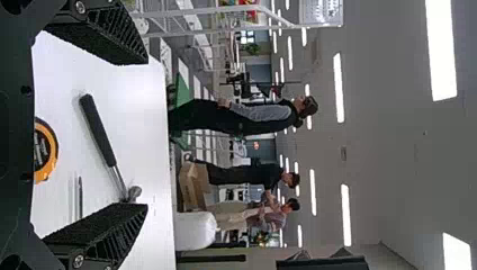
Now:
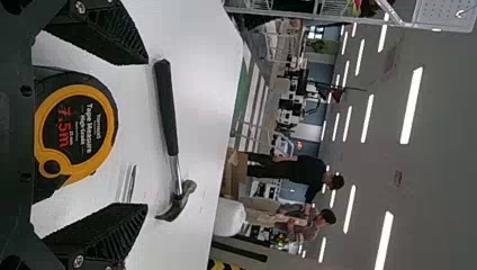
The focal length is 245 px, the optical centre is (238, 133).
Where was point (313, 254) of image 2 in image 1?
[293, 243]
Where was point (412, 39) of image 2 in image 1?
[327, 31]
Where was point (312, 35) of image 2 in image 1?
[244, 40]
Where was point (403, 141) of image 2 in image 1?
[340, 120]
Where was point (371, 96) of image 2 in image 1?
[307, 85]
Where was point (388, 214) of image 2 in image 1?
[344, 187]
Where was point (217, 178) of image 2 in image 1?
[165, 184]
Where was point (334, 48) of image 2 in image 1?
[267, 49]
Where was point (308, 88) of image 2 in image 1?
[252, 89]
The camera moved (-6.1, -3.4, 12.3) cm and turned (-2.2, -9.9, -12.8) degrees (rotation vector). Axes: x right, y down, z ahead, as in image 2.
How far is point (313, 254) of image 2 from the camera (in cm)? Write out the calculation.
Same point in image 1: (293, 243)
Lens distortion: small
Without the rotation = (293, 243) rotated by (2.2, 9.9, 12.8) degrees = (312, 251)
Disparity in y = 251 - 254 = -3 px, too small to triangulate
Depth ≈ 979.4 cm
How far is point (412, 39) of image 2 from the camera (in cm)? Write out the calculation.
Same point in image 1: (327, 31)
Lens distortion: small
Without the rotation = (327, 31) rotated by (2.2, 9.9, 12.8) degrees = (405, 40)
Disparity in x = 405 - 412 = -7 px, too small to triangulate
Depth ≈ 452.8 cm
